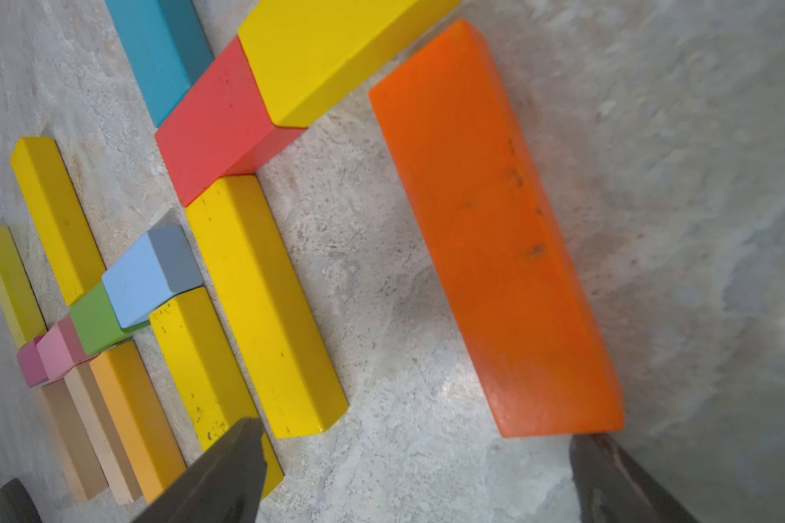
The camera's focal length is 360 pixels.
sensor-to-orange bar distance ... 8.2 cm
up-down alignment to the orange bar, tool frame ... up 5.0 cm
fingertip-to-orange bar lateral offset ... right 1.7 cm
